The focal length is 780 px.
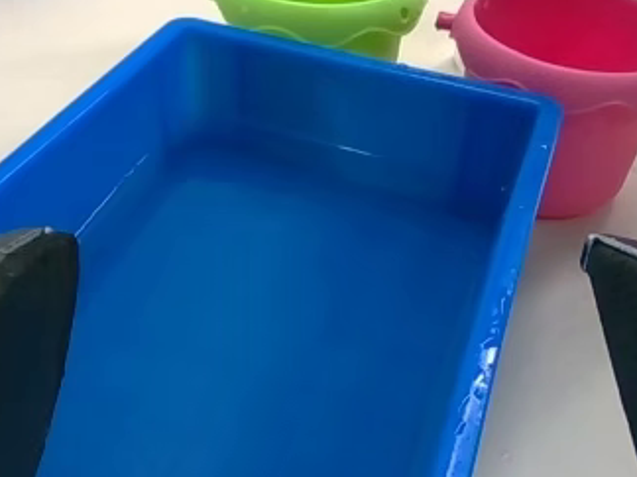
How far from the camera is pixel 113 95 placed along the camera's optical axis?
342 mm

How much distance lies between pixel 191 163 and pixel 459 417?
0.238 m

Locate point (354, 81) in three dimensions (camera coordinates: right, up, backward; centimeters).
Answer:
(1.7, 7.6, -36.8)

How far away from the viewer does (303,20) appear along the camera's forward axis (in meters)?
0.389

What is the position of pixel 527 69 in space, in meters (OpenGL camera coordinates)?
(0.095, 0.077, -0.348)

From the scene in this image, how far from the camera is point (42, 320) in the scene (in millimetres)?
85

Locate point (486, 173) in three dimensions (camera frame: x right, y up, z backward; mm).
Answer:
(79, 31, -364)

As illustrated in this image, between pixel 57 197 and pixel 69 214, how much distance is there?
0.049 ft

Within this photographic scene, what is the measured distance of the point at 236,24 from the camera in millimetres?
398

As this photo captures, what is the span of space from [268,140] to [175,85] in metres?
0.055

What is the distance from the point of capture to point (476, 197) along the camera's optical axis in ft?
1.217

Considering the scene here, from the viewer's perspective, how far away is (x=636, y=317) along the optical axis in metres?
0.090

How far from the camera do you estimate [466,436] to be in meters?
0.208

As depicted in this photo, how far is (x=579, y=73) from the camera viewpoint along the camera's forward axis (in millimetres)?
342

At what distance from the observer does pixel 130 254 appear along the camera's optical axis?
1.151 ft
